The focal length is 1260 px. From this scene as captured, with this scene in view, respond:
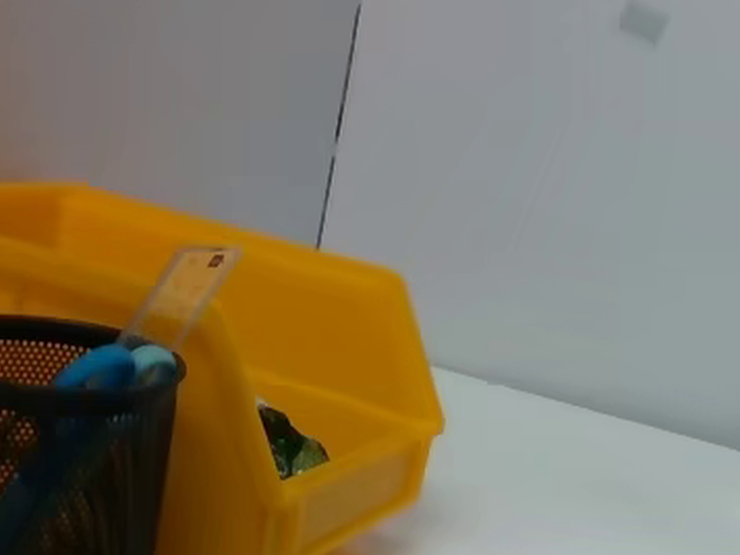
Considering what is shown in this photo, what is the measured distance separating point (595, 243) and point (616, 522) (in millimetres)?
271

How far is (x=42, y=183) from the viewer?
0.628 meters

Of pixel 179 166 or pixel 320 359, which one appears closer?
pixel 320 359

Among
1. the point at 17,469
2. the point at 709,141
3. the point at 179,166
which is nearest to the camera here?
the point at 17,469

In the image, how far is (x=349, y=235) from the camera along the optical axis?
927 mm

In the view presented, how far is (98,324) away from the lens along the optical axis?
1.506 ft

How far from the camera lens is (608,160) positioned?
86.1 cm

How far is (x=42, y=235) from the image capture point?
2.014 feet

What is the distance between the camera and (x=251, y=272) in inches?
22.79

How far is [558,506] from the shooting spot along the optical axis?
25.96 inches

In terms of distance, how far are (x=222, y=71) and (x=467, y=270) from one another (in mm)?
241

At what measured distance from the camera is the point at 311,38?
84.9 centimetres

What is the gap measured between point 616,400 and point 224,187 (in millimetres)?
312

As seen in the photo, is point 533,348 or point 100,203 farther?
point 533,348

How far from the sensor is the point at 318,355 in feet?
1.870

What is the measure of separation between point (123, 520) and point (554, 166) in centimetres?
54.3

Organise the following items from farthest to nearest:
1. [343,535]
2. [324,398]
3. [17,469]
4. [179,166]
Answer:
[179,166] > [324,398] > [343,535] > [17,469]

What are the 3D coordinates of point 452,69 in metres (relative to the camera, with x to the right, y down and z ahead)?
(0.058, -0.145, 0.888)

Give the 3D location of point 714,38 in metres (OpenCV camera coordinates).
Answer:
(0.226, -0.158, 0.829)

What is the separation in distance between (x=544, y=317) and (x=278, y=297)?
14.01 inches

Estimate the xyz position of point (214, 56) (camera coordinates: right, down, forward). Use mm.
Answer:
(-88, -126, 743)

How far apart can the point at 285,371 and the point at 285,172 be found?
305 millimetres

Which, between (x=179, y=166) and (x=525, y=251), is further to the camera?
(x=525, y=251)
